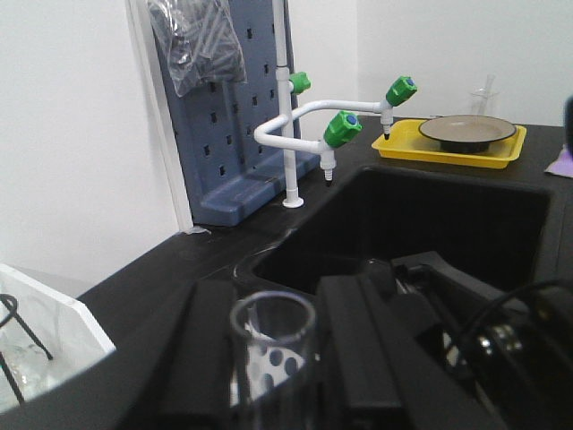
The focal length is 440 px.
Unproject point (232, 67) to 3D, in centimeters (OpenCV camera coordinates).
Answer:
(-7.8, -22.9, 79.2)

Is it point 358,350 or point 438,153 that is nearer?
point 358,350

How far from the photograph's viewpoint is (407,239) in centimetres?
105.0

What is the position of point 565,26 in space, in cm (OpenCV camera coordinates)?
(70.3, -40.9, 107.0)

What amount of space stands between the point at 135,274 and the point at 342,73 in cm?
89.8

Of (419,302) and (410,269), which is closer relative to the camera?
(419,302)

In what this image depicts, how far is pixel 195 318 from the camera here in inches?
3.71

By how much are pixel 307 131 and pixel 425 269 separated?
91.8cm

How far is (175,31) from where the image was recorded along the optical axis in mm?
691

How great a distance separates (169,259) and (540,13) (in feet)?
3.455

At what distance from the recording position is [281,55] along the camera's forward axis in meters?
0.790

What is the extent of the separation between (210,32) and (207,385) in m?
0.739

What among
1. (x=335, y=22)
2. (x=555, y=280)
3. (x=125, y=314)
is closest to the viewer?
(x=555, y=280)

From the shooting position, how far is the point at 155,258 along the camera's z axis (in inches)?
30.97

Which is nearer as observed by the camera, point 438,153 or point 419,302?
point 419,302

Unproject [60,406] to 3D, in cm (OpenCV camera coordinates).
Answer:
(-3.2, 3.1, 6.5)

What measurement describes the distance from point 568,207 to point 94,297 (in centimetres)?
83.8

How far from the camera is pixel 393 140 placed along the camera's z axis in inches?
45.50

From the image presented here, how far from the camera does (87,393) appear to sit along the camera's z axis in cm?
6.8

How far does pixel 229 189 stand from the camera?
0.905 metres

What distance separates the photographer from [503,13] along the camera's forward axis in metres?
1.128

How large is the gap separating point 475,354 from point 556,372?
0.048 m

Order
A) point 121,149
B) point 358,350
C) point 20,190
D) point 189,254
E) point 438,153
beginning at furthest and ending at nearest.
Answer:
1. point 438,153
2. point 189,254
3. point 121,149
4. point 20,190
5. point 358,350
